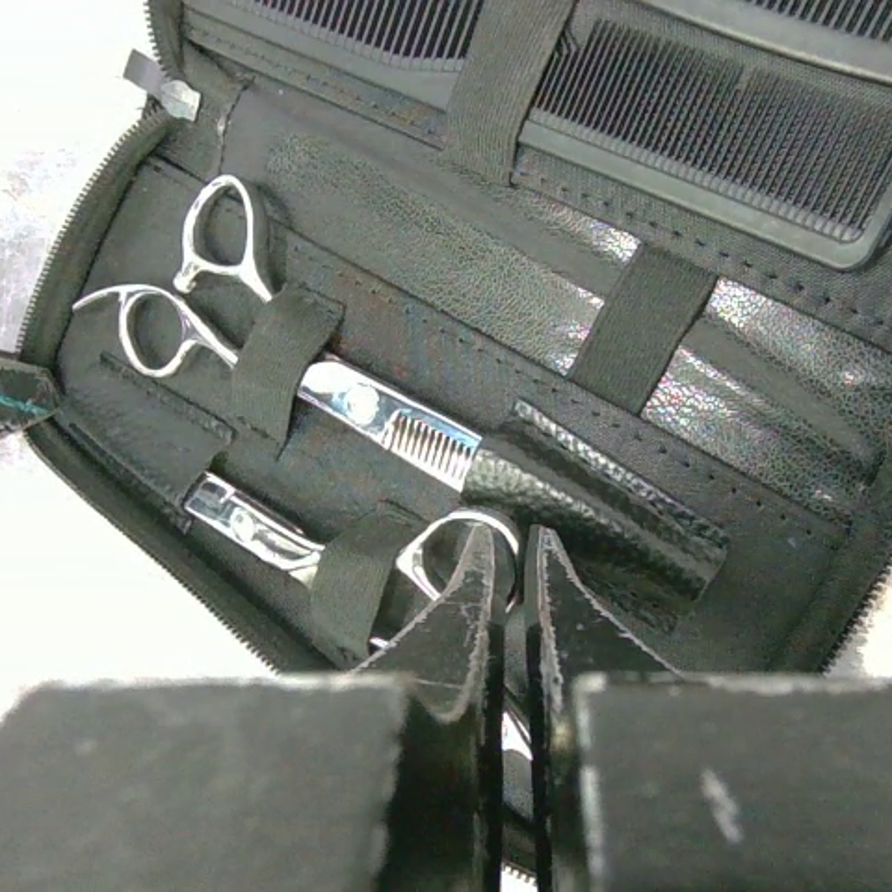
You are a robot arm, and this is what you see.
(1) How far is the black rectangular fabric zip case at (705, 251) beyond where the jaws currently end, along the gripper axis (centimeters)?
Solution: Approx. 4.3 centimeters
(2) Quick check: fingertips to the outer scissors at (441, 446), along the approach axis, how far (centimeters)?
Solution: Approx. 2.3 centimeters
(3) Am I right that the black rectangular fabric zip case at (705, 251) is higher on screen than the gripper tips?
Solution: Yes
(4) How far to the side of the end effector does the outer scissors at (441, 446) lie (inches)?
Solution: Left: 0.7 inches
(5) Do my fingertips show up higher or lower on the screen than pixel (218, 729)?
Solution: Higher
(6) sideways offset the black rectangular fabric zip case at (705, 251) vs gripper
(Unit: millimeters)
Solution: Right: 37 millimeters
